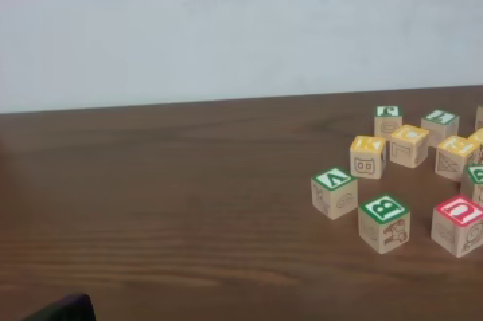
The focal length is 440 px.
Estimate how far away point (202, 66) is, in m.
0.61
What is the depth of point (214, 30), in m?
0.58
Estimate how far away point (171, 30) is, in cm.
58.5
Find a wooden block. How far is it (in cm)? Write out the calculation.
Location: (385, 215)
Endpoints: (384, 195), (384, 251)
Size in the image = 251 - 195 = 56 px
Real size ~ 4.4 cm
Depth = focal length * real size / size in the image = 440 * 4.4 / 56 = 34.6 cm
